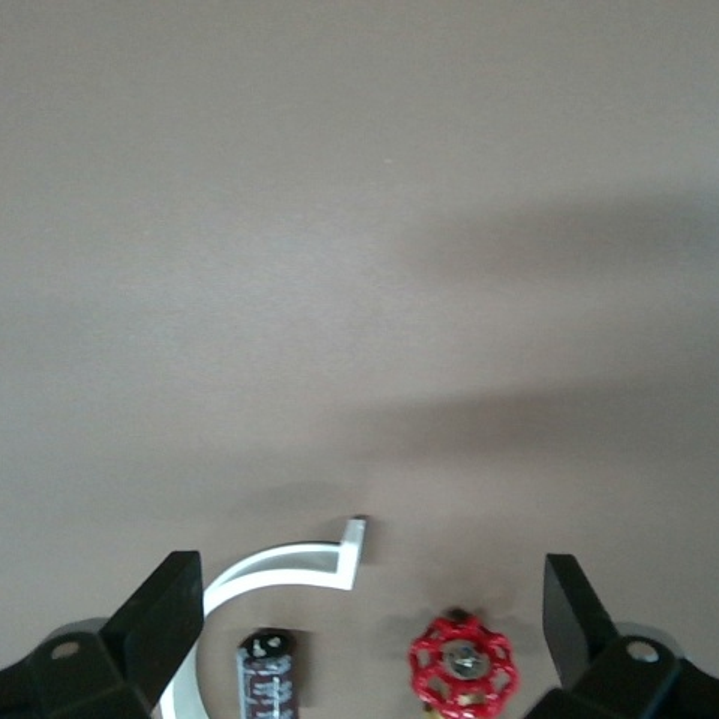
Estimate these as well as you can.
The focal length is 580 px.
**Which side of the red valve would I tap, left or right as seen in the image, to move it closer to the white curved bracket?
1) left
2) right**
2)

**If the photo were rotated 90 degrees counterclockwise, would the red valve appear above or below the white curved bracket?
1) above
2) below**
1)

